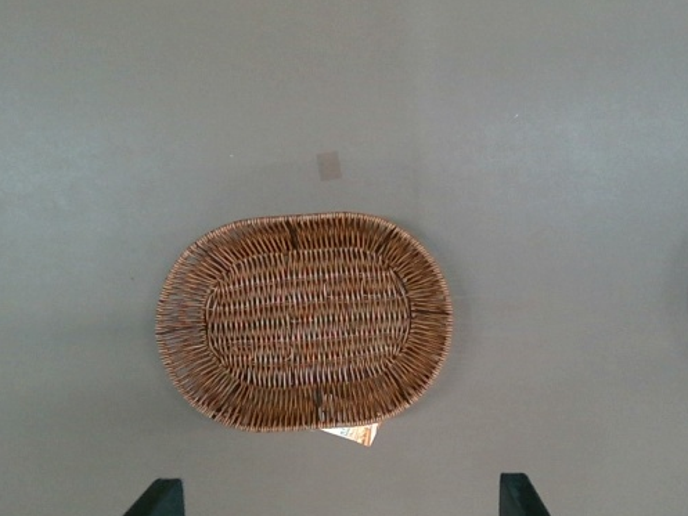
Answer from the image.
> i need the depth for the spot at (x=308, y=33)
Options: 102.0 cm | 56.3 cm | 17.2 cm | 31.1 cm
56.3 cm
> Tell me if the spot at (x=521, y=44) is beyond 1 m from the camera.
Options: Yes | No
No
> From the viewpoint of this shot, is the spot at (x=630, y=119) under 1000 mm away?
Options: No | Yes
Yes
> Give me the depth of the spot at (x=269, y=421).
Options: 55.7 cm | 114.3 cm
55.7 cm
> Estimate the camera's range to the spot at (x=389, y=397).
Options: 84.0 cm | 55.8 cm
55.8 cm
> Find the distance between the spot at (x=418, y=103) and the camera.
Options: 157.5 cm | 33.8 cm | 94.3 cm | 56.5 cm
56.5 cm
